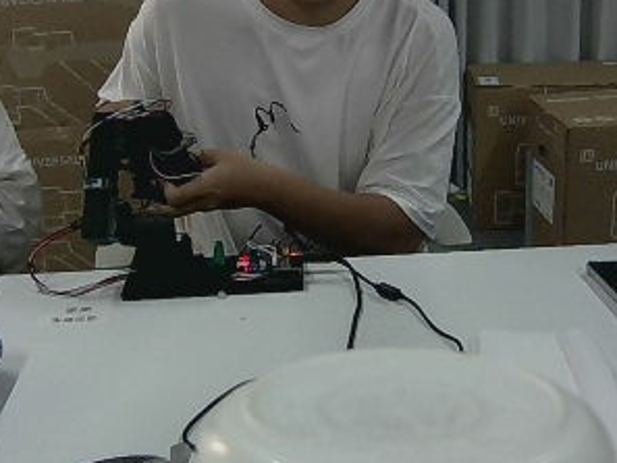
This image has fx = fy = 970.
depth check: point (424, 28) beyond point (561, 204)?
No
does point (478, 189) sit further than 20 ft away from the lens
No
Which is nearer to the camera, would you say: point (283, 1) or point (32, 84)?
Point (283, 1)
Which is nearer to us in this shot, point (256, 82) or point (152, 138)?
Point (152, 138)
Straight-line distance, point (152, 138) to point (32, 84)? (in feet)
6 ft
Roughly how far is point (561, 204) from point (283, 1) in the actual scene? (in feet)
5 ft
